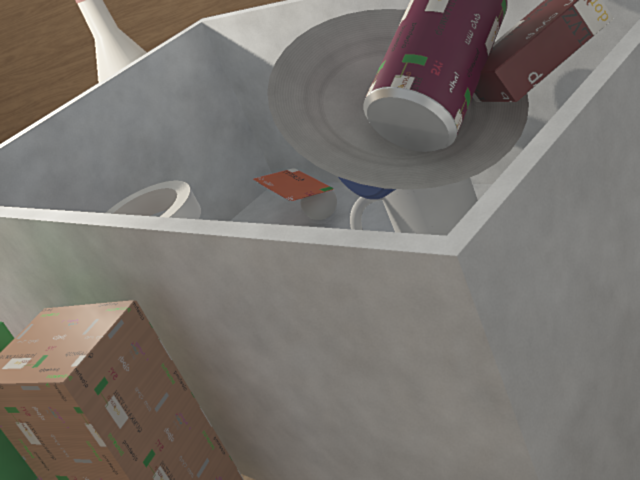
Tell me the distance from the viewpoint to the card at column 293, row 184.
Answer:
876 mm
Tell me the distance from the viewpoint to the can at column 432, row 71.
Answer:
521 mm
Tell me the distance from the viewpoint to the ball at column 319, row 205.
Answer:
863 mm
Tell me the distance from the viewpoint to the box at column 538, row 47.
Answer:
531 mm
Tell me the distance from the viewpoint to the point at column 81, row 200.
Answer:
840 mm
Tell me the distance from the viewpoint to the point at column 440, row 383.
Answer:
365 mm
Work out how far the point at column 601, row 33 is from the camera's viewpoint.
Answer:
644 mm
